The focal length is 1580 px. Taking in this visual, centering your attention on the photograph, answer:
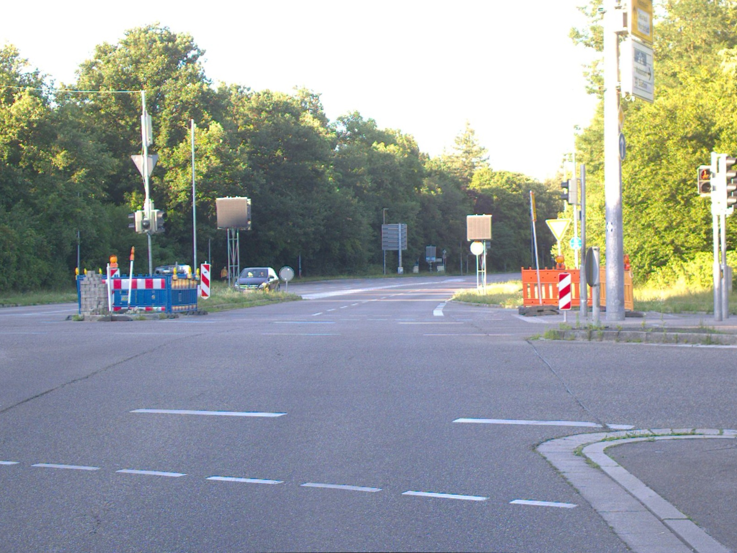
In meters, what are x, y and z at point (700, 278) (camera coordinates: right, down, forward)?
(12.04, 0.06, 57.12)

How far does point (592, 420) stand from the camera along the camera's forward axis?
1325 centimetres

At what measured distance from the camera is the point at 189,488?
9.95 meters

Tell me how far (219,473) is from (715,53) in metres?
70.2

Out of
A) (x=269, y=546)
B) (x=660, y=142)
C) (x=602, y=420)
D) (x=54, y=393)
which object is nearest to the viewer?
(x=269, y=546)

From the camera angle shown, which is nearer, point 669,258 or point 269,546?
point 269,546

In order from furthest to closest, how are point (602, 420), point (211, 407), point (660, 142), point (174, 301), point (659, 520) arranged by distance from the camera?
point (660, 142) → point (174, 301) → point (211, 407) → point (602, 420) → point (659, 520)

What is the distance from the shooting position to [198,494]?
382 inches

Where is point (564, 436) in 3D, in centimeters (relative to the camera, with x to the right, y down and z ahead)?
(154, 124, 1238)

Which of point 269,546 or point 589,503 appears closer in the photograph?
point 269,546

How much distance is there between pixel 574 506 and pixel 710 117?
53539 millimetres

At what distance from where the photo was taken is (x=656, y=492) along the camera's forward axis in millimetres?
9683

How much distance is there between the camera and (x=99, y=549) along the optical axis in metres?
7.92

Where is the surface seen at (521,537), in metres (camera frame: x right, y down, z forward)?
(0.80, 1.36, 8.30)

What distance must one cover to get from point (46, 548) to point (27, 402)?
7.78 metres

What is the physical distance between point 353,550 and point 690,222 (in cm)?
5335

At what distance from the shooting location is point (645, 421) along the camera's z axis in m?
13.3

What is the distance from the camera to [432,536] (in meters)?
8.34

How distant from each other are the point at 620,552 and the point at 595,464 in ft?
10.1

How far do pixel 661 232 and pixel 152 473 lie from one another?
5184cm

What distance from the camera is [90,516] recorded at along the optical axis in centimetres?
891

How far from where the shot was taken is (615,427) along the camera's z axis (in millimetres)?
12802
